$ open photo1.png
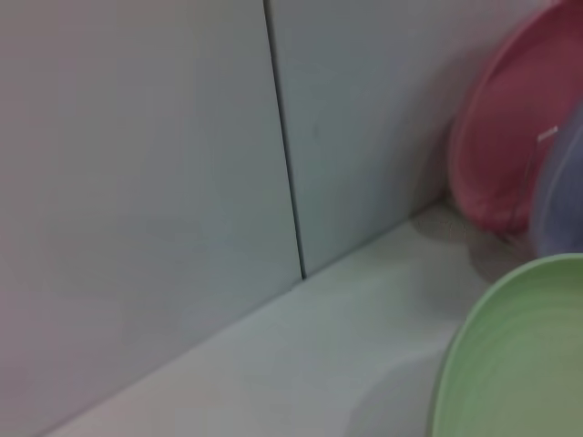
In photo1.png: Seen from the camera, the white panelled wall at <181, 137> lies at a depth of 352 mm.
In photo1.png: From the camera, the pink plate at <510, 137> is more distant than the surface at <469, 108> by 74 mm.
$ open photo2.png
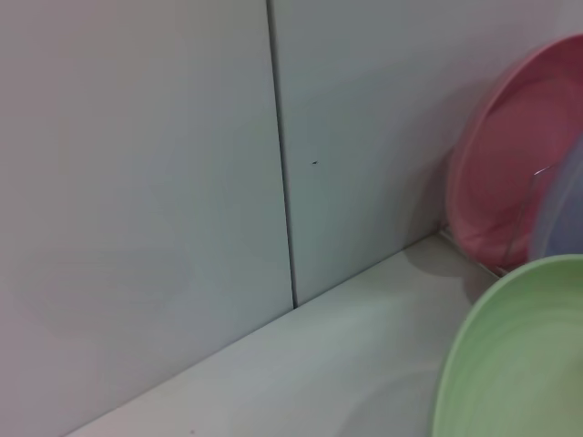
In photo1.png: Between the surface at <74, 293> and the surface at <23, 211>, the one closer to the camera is the surface at <23, 211>.
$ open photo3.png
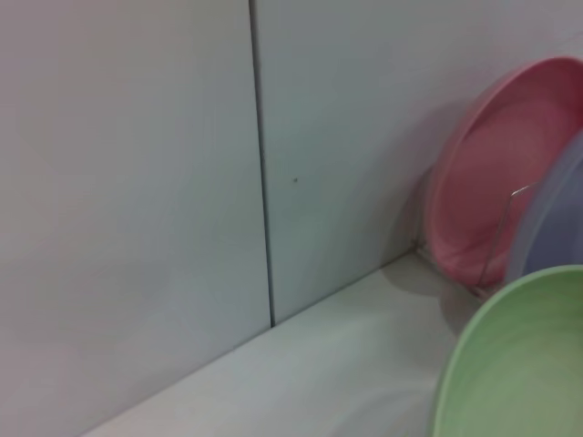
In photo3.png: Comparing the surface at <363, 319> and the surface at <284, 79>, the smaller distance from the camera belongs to the surface at <284, 79>.
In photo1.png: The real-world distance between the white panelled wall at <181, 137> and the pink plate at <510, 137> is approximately 289 mm.
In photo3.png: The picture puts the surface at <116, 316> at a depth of 371 mm.
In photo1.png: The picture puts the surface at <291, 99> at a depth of 387 mm.
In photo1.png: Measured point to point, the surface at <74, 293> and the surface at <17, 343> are 47 mm apart.
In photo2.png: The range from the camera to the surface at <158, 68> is 310 mm.
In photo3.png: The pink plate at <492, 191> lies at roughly 489 mm from the camera.
